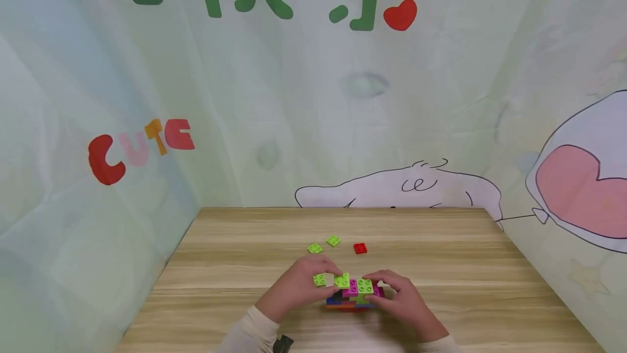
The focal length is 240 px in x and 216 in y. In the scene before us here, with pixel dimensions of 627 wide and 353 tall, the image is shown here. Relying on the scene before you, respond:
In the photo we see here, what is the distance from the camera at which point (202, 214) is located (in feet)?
2.497

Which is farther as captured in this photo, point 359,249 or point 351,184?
point 351,184

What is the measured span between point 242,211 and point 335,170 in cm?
34.2

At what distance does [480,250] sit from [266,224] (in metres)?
0.640

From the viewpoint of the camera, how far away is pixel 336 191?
2.594 feet

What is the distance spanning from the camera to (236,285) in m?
0.579

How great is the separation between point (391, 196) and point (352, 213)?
0.488 ft

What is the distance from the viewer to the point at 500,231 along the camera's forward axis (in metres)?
0.763

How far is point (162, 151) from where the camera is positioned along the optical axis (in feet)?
1.978

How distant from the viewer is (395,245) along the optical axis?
70.1 cm

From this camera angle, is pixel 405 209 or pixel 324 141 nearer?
pixel 324 141

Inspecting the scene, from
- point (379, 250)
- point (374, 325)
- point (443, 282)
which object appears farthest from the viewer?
point (379, 250)

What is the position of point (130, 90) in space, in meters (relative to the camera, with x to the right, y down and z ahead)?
(-0.385, -0.191, 0.478)

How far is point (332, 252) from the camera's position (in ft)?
2.215

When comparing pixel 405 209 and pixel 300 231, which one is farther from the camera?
pixel 405 209

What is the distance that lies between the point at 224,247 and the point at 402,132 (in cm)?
60.9

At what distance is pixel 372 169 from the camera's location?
2.428 feet

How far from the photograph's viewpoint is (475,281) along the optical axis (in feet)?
2.007

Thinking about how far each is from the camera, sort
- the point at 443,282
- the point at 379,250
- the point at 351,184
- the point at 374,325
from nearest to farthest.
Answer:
the point at 374,325, the point at 443,282, the point at 379,250, the point at 351,184

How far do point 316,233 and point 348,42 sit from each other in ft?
1.827

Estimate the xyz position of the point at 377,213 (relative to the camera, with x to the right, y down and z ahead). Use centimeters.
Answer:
(18.3, 13.9, 81.1)

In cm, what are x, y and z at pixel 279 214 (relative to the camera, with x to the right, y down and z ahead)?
(-14.1, 13.5, 78.2)

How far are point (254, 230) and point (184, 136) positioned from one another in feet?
1.144
